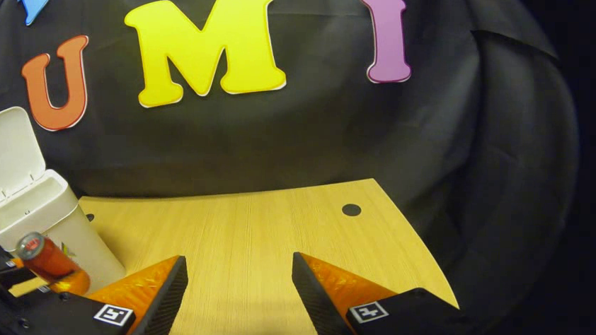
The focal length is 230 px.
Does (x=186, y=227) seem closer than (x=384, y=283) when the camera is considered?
No

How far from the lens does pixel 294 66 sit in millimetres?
482

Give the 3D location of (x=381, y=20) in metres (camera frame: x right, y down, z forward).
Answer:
(0.257, -0.421, 0.449)

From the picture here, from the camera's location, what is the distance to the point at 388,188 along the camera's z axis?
0.779 m

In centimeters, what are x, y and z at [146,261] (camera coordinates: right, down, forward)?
(-35.2, 27.5, 42.3)

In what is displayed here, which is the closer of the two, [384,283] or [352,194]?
[384,283]

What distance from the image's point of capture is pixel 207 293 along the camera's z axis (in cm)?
37.9

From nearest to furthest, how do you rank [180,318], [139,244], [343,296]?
[343,296], [180,318], [139,244]

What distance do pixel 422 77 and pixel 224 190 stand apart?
0.730 m

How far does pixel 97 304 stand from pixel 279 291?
1.378 feet

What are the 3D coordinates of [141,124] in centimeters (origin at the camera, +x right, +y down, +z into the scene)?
(-39.3, -12.6, 47.0)

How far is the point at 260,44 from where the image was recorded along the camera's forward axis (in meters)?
0.437

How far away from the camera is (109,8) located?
0.279 m

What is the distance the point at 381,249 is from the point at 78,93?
93.4cm

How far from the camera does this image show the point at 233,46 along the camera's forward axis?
427 mm

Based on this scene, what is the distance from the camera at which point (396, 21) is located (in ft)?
1.487

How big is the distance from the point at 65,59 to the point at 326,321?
2.649 ft

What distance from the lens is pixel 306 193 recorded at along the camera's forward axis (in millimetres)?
713

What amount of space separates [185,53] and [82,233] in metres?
0.494

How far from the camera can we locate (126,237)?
47.6 centimetres

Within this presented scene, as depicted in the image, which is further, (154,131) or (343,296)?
(154,131)

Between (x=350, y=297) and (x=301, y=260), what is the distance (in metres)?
0.053

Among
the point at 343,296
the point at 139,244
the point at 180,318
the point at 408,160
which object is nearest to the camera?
the point at 343,296
